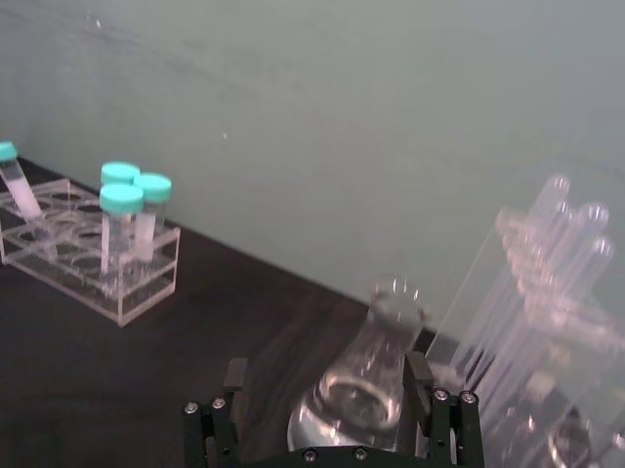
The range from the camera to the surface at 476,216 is 25.3 in.
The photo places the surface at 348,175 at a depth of 27.5 in.
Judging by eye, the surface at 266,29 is 25.8 in from the camera.
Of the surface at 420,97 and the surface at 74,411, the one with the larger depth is the surface at 420,97.
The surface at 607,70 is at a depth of 20.5 in.
